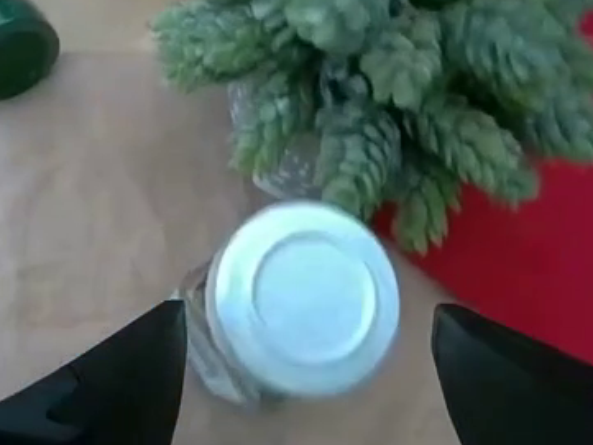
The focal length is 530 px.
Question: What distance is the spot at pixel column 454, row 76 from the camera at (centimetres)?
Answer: 15.2

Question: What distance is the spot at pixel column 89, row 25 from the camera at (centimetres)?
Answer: 23.7

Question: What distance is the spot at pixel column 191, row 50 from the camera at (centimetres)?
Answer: 15.9

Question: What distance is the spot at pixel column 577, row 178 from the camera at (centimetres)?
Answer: 29.6

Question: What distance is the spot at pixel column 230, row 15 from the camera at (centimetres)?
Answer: 15.2

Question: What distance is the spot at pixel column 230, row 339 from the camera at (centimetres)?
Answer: 12.0

